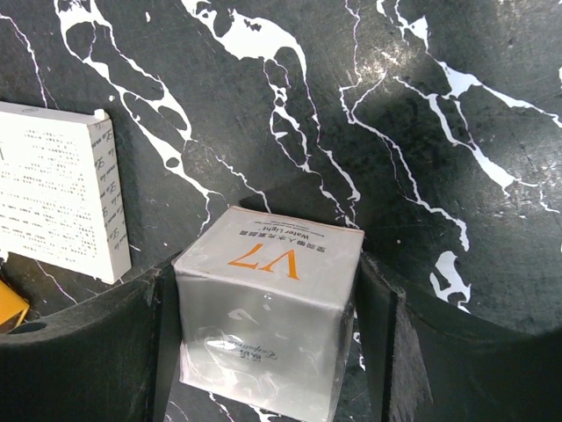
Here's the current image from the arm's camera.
depth from camera for the white printed box near (51, 198)
Answer: 18.2 cm.
From this vantage point, how far off is the spot at pixel (197, 185)?
Answer: 16.8 cm.
Give me the range from the camera to the spot at pixel (356, 276).
Answer: 13.1 cm.
whats closer to the camera the spot at pixel (335, 78) or the spot at pixel (254, 141)
Answer: The spot at pixel (335, 78).
How far away from the viewer does the spot at pixel (29, 80) sit?
Answer: 17.8 cm.
